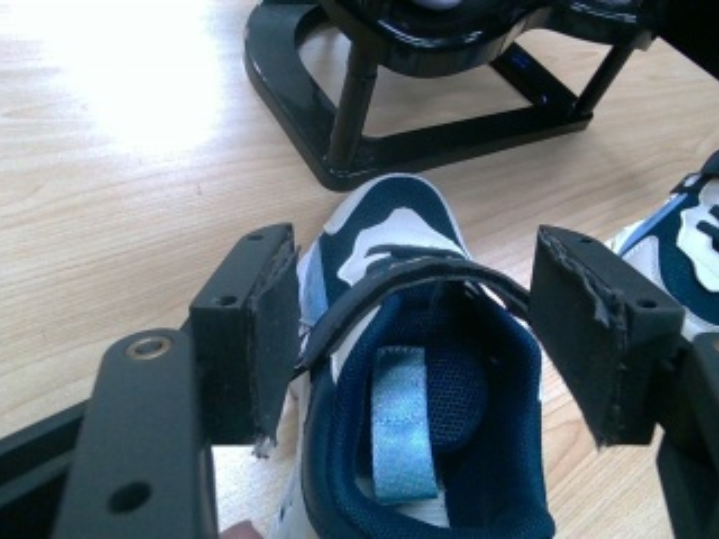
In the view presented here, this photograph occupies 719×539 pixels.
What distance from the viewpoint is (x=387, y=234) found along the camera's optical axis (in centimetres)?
22.1

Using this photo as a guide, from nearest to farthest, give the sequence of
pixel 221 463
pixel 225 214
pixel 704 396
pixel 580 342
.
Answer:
pixel 704 396 < pixel 580 342 < pixel 221 463 < pixel 225 214

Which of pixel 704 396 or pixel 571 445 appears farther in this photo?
pixel 571 445

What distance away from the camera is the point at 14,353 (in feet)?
0.682

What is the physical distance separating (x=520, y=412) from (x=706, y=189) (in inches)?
9.22

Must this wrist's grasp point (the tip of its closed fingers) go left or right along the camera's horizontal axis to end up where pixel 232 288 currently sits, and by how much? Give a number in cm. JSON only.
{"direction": "left", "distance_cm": 3.1}

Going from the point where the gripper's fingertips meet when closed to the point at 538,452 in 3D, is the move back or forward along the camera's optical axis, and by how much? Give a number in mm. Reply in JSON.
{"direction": "forward", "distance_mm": 41}

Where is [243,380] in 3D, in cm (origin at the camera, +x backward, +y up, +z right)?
(-8.0, -1.8, -1.9)

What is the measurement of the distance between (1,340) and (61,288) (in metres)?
0.031

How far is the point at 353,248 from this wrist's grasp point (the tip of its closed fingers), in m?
0.109

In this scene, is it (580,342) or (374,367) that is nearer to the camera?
(580,342)

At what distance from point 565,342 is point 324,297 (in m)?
0.115

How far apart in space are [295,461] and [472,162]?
0.246m

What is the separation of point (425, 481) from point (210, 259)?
0.158 m

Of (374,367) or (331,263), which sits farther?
(331,263)

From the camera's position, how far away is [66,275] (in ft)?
0.765

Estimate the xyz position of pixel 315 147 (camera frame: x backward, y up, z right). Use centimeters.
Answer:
(-30.7, 7.7, -2.7)

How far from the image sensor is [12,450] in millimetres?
67

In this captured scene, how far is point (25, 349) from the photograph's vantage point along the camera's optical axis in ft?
0.688

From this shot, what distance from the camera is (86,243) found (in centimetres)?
24.5

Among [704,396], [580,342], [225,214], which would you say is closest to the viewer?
[704,396]

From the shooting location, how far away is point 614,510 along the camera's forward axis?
221mm

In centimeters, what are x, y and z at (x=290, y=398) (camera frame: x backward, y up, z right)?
(-22.2, -5.8, -3.1)

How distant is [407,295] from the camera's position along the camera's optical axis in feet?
0.575

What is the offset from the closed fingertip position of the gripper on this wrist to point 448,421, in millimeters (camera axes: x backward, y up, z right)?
(-62, -58, 21)

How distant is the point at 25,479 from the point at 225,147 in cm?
26.5

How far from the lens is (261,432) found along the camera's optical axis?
8.4 centimetres
